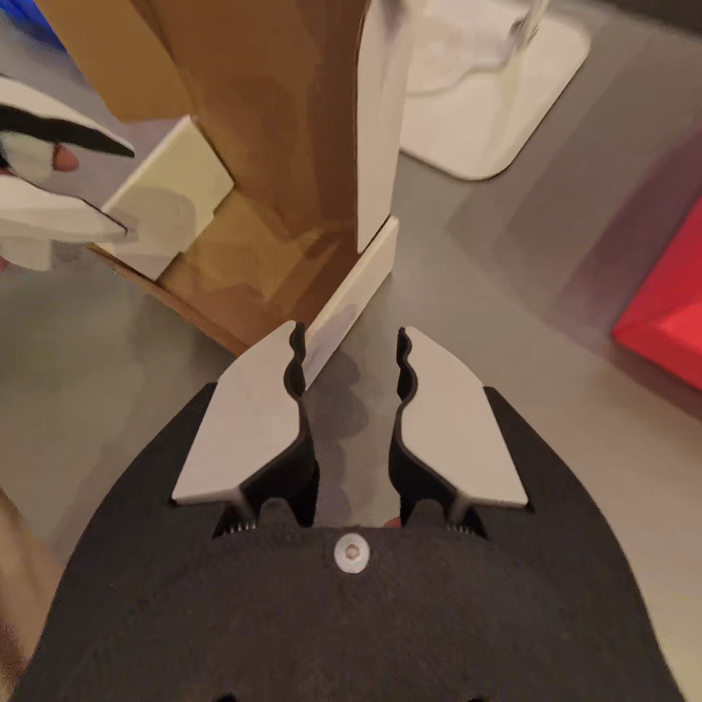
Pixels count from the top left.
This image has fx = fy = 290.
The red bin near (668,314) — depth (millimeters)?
Approx. 130 mm.

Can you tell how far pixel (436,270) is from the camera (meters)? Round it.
Approx. 0.21 m.

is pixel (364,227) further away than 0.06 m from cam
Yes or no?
Yes.

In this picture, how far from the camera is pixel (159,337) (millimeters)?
Approx. 216 mm.

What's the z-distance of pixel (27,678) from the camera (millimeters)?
Approx. 40 mm.

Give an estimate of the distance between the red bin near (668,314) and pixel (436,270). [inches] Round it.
Approx. 5 in.

